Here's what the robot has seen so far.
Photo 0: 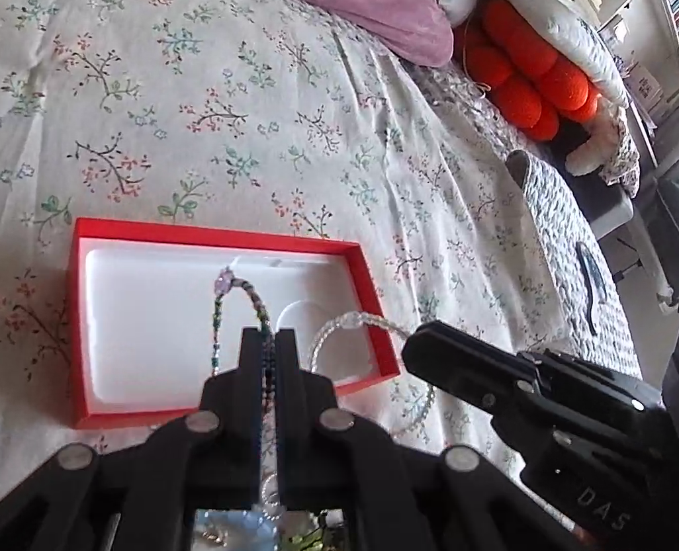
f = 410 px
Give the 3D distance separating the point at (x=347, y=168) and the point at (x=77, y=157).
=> ~24.9 cm
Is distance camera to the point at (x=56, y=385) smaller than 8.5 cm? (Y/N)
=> N
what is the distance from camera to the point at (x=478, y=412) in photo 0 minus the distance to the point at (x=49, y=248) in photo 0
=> ~17.1 cm
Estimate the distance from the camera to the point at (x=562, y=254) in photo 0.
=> ~58.2 cm
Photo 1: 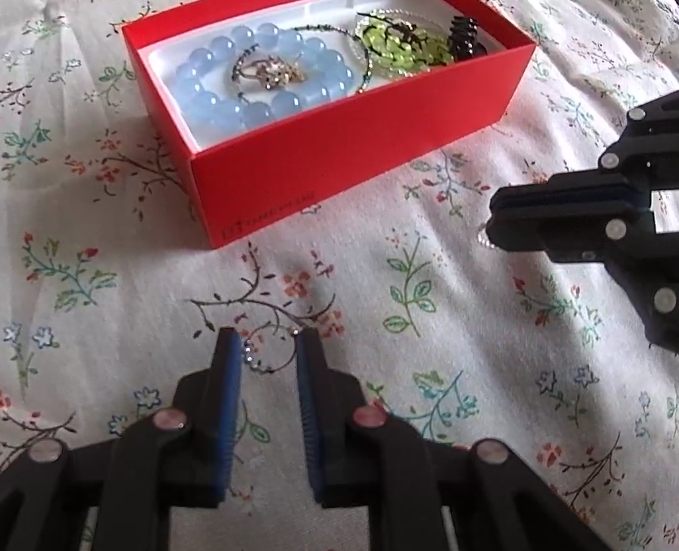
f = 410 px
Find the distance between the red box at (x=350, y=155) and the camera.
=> ~15.5 cm
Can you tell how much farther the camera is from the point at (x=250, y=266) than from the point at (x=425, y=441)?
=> ~7.4 cm
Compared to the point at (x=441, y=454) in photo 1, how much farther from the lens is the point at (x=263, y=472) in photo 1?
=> ~4.6 cm
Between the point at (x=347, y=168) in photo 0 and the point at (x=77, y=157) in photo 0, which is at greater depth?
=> the point at (x=347, y=168) in photo 0
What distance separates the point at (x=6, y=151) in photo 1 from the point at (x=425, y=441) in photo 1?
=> ~22.8 cm
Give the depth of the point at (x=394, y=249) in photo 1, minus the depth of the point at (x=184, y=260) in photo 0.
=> -3.6 cm
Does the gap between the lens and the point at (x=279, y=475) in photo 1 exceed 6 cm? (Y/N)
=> Y
